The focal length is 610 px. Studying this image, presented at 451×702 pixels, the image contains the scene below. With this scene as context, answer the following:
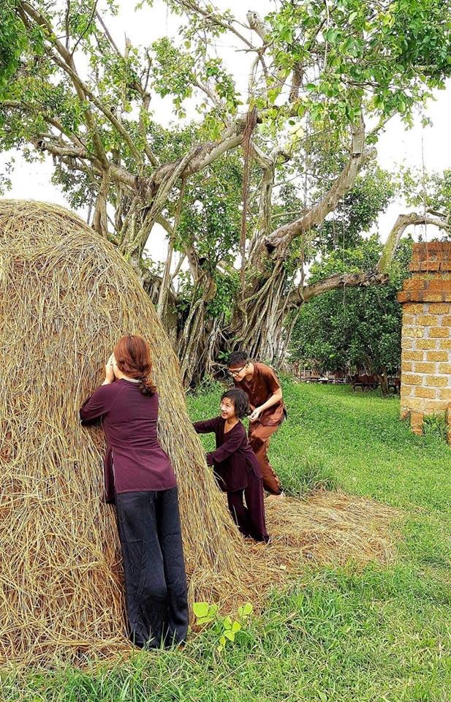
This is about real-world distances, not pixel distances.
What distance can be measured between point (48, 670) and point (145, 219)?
23.4ft

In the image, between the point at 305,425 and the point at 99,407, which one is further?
the point at 305,425

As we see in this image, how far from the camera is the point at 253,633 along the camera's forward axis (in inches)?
131

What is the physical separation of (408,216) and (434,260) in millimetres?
2096

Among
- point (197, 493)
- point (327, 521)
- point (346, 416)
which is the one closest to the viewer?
point (197, 493)

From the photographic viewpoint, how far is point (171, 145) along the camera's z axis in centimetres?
1136

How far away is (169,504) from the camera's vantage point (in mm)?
3176

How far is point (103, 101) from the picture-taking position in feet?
31.3

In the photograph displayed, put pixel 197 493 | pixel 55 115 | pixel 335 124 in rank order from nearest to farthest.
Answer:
1. pixel 197 493
2. pixel 335 124
3. pixel 55 115

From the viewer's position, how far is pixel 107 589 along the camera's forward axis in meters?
3.10

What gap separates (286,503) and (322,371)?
19.0m

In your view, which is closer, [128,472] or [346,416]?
[128,472]

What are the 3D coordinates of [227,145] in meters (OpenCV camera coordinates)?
(0.03, -3.00, 8.94)

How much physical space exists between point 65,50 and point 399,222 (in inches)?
248

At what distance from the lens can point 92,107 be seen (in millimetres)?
9555

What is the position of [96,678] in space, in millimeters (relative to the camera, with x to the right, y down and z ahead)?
(-574, 1463, 2729)

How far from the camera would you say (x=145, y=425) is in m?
3.17

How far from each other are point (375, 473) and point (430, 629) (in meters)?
3.62

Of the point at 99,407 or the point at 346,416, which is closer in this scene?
the point at 99,407

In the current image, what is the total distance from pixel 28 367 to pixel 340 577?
8.09 feet

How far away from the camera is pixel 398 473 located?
7168mm

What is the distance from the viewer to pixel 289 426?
9.48 m

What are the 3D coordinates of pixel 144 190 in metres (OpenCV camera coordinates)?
(-1.25, -2.46, 9.39)
